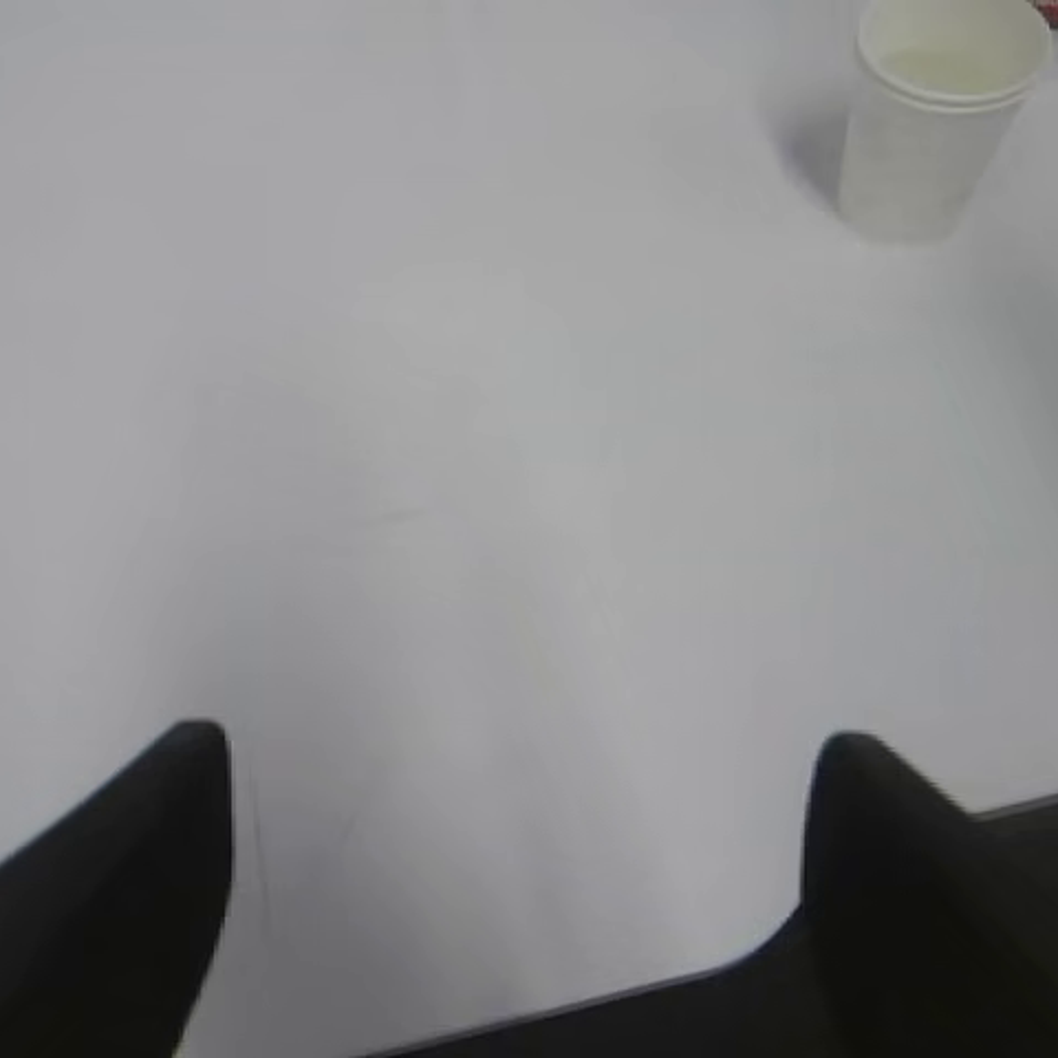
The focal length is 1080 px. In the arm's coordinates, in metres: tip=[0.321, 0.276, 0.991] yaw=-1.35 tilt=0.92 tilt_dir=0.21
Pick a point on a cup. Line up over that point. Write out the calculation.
Cup: pixel (951, 67)
Going straight down, the gripper lands at: (507, 1033)
Offset right in the image ≈ 0.161 m
Offset up in the image ≈ 0.321 m
Image right, in the arm's axes = (cos(yaw), sin(yaw)) = (cos(-1.35), sin(-1.35)) = (0.219, -0.976)
Image up, in the arm's axes = (-sin(yaw), cos(yaw)) = (0.976, 0.219)
Move = offset right × image right + offset up × image up = 0.161 × (0.219, -0.976) + 0.321 × (0.976, 0.219) = (0.349, -0.087) m
New position = tip + move = (0.321, 0.276) + (0.349, -0.087) = (0.670, 0.189) m
Length of the move = √(0.349² + (-0.087)²) = 0.360 m
Lined up before the move (within 0.02 m)? 0.360 ≥ 0.02, so no
